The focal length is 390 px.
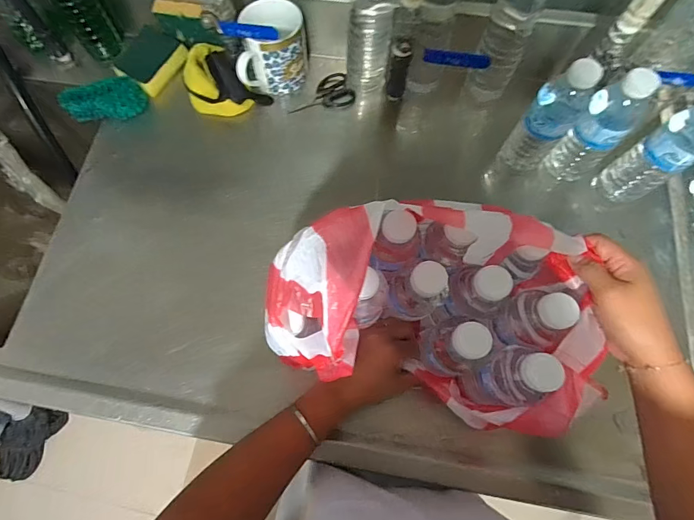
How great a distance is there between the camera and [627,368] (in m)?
0.372

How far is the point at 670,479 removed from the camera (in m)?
0.347

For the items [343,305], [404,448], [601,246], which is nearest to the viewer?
[343,305]

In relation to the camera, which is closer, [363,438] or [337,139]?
[363,438]

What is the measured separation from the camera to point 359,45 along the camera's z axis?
0.563 m

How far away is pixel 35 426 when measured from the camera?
1.248 m

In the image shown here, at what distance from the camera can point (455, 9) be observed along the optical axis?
535 millimetres

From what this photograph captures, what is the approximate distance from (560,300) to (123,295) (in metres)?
0.512

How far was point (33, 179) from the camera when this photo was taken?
34.02 inches

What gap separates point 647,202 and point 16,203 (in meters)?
1.276

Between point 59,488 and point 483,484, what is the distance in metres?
1.616

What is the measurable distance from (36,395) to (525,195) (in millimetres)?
734

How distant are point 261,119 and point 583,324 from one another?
1.821 ft

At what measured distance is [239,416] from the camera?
0.472 m

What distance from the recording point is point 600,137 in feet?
1.579

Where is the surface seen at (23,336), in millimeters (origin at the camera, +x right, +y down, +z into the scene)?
(-431, 102, 499)

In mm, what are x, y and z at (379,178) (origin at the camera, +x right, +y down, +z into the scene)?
(60, -153, 738)

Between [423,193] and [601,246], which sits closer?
[601,246]

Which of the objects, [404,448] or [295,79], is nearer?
[404,448]

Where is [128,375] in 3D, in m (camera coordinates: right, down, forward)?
(-0.278, 0.146, 0.482)

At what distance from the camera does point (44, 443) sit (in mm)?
1278

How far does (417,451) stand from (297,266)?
0.983 ft

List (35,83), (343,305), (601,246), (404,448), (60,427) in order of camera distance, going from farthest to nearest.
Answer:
(60,427) > (35,83) > (404,448) > (601,246) > (343,305)
